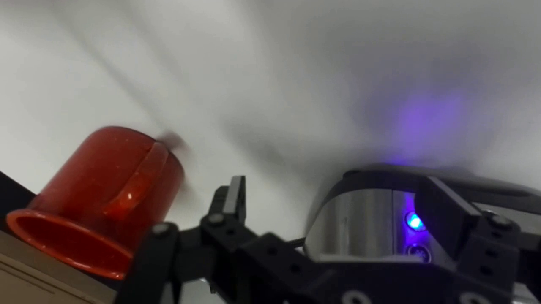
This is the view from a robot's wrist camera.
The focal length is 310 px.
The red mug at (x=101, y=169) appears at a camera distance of 20cm.
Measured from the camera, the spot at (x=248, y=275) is 10cm away.
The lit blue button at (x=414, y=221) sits 15cm from the camera.
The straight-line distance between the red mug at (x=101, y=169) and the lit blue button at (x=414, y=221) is 18cm.
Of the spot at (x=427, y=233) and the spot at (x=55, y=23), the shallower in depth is the spot at (x=427, y=233).
